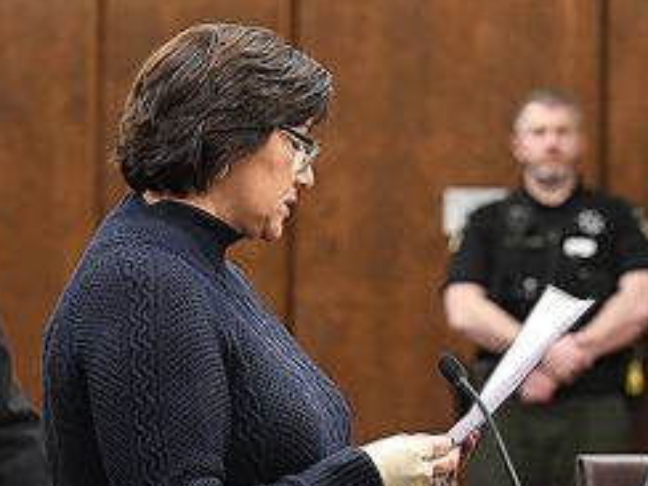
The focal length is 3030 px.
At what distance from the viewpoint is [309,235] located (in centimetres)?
1035

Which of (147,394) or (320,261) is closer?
(147,394)

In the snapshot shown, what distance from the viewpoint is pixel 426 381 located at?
10058mm

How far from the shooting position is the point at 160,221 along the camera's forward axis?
12.2 ft

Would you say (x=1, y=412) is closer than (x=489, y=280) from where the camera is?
Yes

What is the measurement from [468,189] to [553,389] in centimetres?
108

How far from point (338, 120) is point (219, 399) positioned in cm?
677

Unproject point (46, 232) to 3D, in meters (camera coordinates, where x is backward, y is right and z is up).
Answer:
(-11.09, -1.01, 0.04)

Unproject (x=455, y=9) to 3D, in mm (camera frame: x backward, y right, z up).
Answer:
(-10028, 434, 771)

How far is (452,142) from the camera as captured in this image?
10.1 meters

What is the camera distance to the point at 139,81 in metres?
3.76

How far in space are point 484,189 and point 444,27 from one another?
0.56 metres

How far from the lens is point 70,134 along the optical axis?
11.0 m

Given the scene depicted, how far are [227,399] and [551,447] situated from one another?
18.8 feet

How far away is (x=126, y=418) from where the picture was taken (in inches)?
139

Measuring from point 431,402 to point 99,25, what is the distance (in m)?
1.97

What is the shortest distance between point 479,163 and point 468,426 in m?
6.34

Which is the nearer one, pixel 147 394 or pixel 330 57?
pixel 147 394

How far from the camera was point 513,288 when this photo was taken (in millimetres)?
9249

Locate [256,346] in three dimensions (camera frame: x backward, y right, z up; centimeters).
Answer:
(-367, -8, -13)

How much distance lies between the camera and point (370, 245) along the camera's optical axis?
10.2 meters
